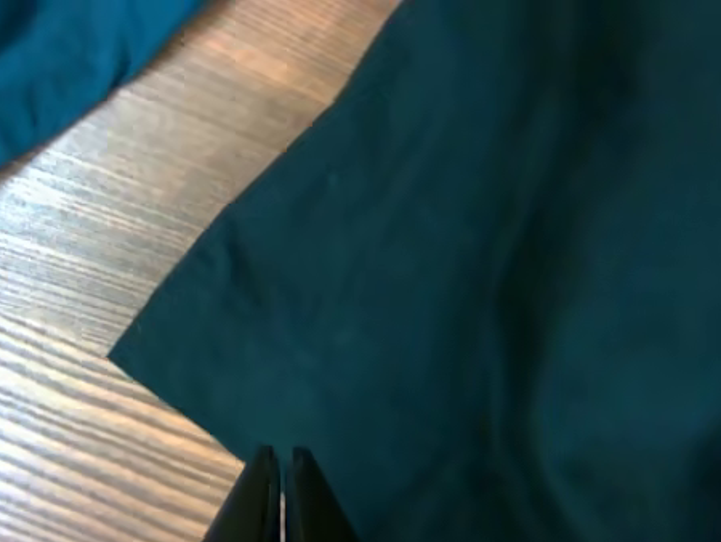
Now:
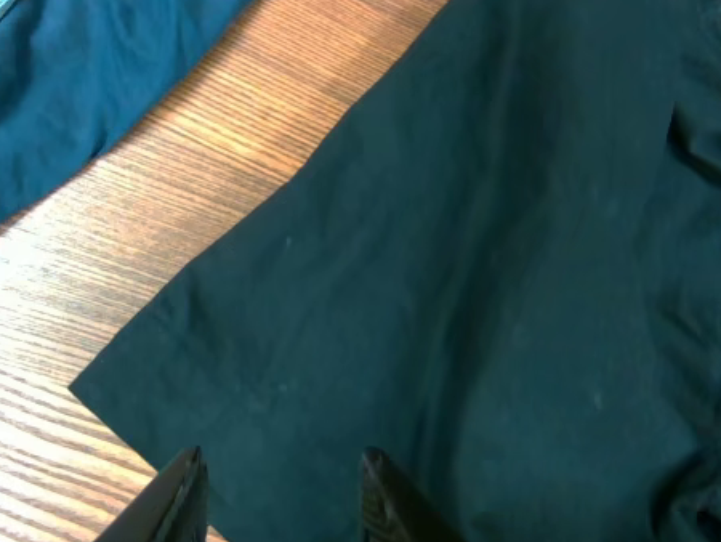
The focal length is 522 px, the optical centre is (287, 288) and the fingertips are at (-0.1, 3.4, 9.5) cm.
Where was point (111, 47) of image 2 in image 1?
out of view
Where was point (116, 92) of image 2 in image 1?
[138, 8]
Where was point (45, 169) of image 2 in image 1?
[62, 99]
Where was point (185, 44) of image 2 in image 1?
out of view
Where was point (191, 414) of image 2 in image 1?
[240, 378]
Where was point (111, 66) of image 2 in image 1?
out of view
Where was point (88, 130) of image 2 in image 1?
[109, 54]
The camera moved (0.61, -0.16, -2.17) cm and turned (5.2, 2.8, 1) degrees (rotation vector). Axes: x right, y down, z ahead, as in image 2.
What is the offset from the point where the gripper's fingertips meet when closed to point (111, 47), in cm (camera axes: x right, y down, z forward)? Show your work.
Match in image 1: out of view, so can't triangulate
Depth by eye ~ 21.4 cm
Right of the camera = (x - centre x) * depth / focal length = (111 - 287) * 21.4 / 522 = -7.2 cm
Down from the camera = (y - centre y) * depth / focal length = (47 - 288) * 21.4 / 522 = -9.9 cm
Offset = (right, down, depth) - fingertips = (-7.2, -9.9, 21.4) - (-0.1, 3.4, 9.5) = (-7.1, -13.3, 11.9) cm
Is that point where the fingertips would close? no
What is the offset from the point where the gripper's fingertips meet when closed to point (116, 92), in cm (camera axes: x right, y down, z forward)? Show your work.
Match in image 1: (138, 8)
Lens distortion: small
Without the rotation = (138, 8) rotated by (-5.2, -2.8, -1) degrees = (113, 65)
Shift in y = 65 - 92 = -27 px
Pixels from centre = 65 - 288 = -223 px
Depth = (focal length * move down - pixels from centre * move ahead) / shift = (522 * (-0.16) - (-223) * (-2.17)) / (-27) = (-83.52 - 483.91) / (-27) = -567.43 / (-27) = 21.0 cm
Right of the camera = (x - centre x) * depth / focal length = (116 - 287) * 21.0 / 522 = -6.9 cm
Down from the camera = (y - centre y) * depth / focal length = (92 - 288) * 21.0 / 522 = -7.9 cm
Offset = (right, down, depth) - fingertips = (-6.9, -7.9, 21.0) - (-0.1, 3.4, 9.5) = (-6.8, -11.3, 11.5) cm
Is that point where the fingertips would close? no
